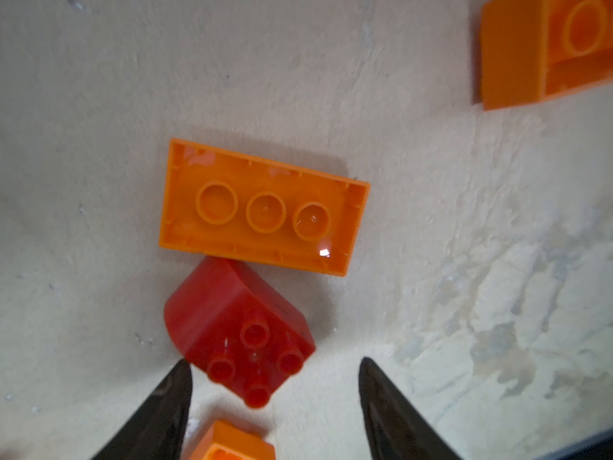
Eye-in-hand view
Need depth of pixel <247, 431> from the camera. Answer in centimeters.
Around 11.8 centimeters.

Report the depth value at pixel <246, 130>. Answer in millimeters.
Its depth is about 85 millimeters.

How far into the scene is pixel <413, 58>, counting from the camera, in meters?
0.093 meters or so.

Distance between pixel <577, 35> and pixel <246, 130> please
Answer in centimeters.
About 10.1 centimeters apart.

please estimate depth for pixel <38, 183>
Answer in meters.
Pixel <38, 183> sits about 0.074 meters away.

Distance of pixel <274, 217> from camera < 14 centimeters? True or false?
true

